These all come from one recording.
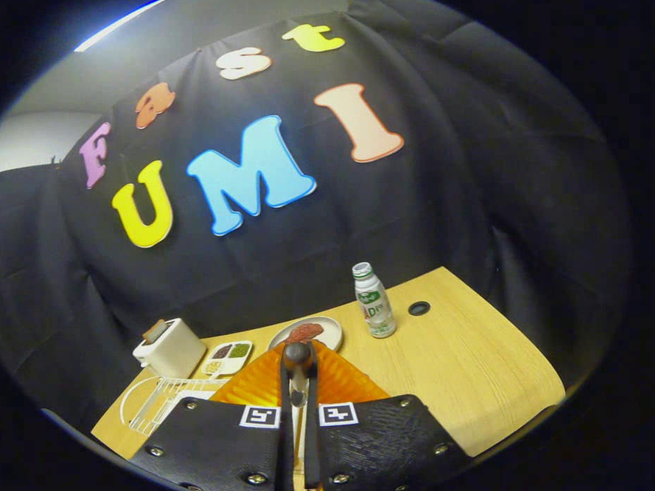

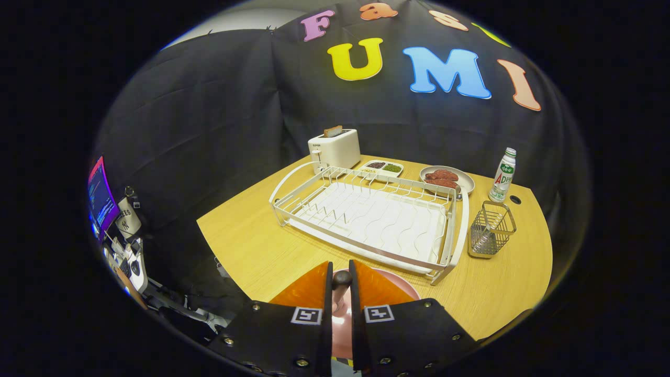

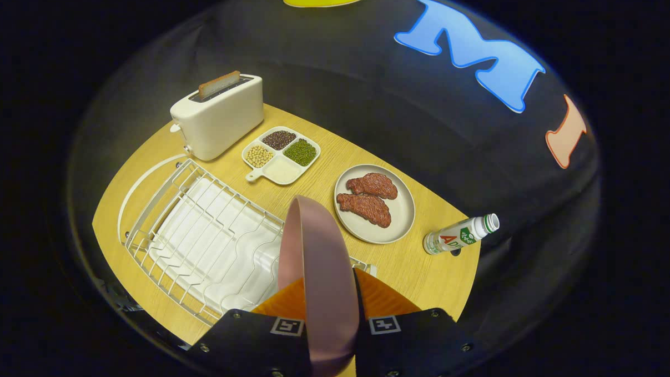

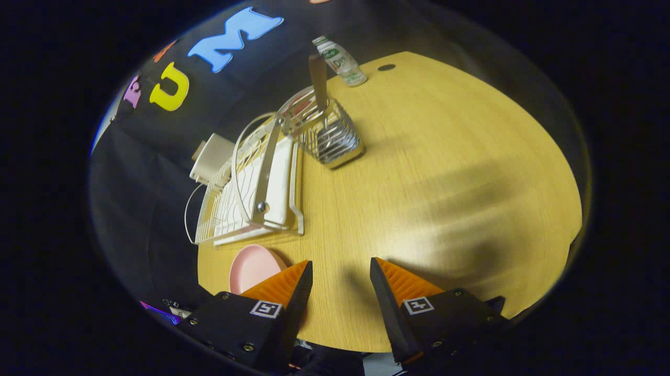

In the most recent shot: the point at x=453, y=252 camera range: 5 in
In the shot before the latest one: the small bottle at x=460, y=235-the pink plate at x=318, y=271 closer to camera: the pink plate
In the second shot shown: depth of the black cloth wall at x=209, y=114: 25 in
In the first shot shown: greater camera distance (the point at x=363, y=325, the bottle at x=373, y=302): the point at x=363, y=325
